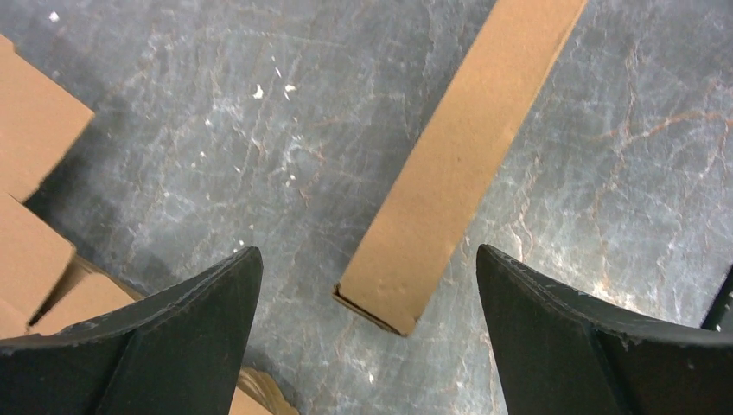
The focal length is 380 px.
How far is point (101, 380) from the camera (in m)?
0.062
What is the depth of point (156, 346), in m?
0.077
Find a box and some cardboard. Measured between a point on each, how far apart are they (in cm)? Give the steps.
Box: at (57, 291), depth ≈ 23.5 cm
Cardboard: at (388, 284), depth ≈ 12.6 cm
Difference in the image plane ≈ 20.8 cm
Depth difference = 23.5 − 12.6 = 10.9 cm
Distance = √(difference in the image plane² + depth difference²) = √(20.8² + 10.9²) = 23.5 cm
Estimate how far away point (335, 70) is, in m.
0.292
